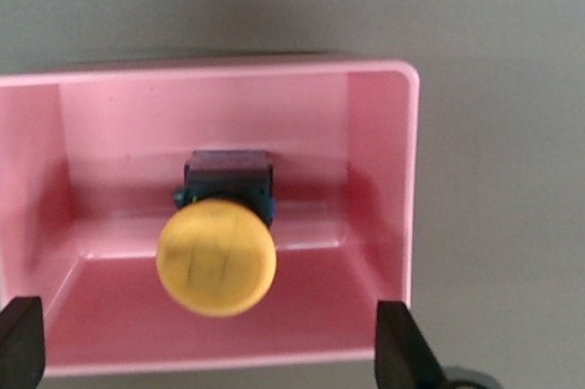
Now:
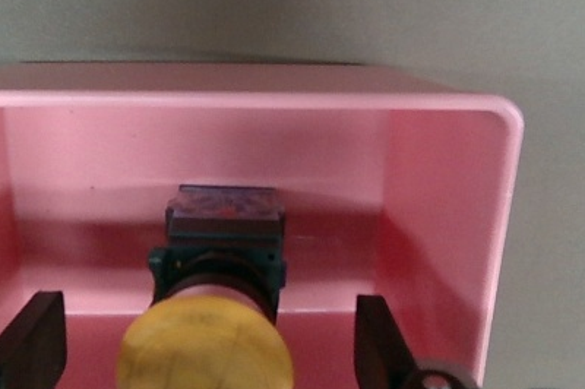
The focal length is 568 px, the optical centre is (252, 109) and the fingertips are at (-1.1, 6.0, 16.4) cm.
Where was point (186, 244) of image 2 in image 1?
[200, 185]
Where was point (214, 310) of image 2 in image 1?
[220, 208]
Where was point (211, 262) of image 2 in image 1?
[218, 192]
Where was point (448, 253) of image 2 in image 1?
[381, 182]
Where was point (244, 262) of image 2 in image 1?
[242, 193]
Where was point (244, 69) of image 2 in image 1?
[237, 57]
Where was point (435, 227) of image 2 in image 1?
[373, 165]
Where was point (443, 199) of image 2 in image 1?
[376, 142]
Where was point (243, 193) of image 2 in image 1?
[241, 154]
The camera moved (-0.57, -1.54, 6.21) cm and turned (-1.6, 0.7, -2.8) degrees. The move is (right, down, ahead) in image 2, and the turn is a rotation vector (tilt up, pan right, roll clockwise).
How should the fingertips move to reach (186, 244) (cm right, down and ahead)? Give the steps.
Same point in image 1: (200, 185)
Lens distortion: small
Corrected for the turn = (200, 185) rotated by (1.6, -0.7, 2.8) degrees = (190, 166)
Disparity in y = 166 - 244 = -78 px
Pixels from centre = 166 - 109 = 57 px
Depth = (focal length × move down - pixels from centre × move ahead) / disparity = (568 × (-1.54) - 57 × 6.21) / (-78) = (-874.72 - 353.97) / (-78) = -1228.69 / (-78) = 15.8 cm
Right of the camera = (x - centre x) × depth / focal length = (186 - 252) × 15.8 / 568 = -1.8 cm
Down from the camera = (y - centre y) × depth / focal length = (244 - 109) × 15.8 / 568 = 3.8 cm
Offset = (right, down, depth) - fingertips = (-1.8, 3.8, 15.8) - (-1.1, 6.0, 16.4) = (-0.7, -2.2, -0.6) cm
Between the fingers? no
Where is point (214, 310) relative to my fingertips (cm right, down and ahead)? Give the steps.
Same point in image 1: (220, 208)
Lens distortion: small
Corrected for the turn = (220, 208) rotated by (1.6, -0.7, 2.8) degrees = (209, 190)
Disparity in y = 190 - 310 = -120 px
Pixels from centre = 190 - 109 = 81 px
Depth = (focal length × move down - pixels from centre × move ahead) / disparity = (568 × (-1.54) - 81 × 6.21) / (-120) = (-874.72 - 503.01) / (-120) = -1377.73 / (-120) = 11.5 cm
Right of the camera = (x - centre x) × depth / focal length = (214 - 252) × 11.5 / 568 = -0.8 cm
Down from the camera = (y - centre y) × depth / focal length = (310 - 109) × 11.5 / 568 = 4.1 cm
Offset = (right, down, depth) - fingertips = (-0.8, 4.1, 11.5) - (-1.1, 6.0, 16.4) = (0.3, -1.9, -4.9) cm
Between the fingers? no
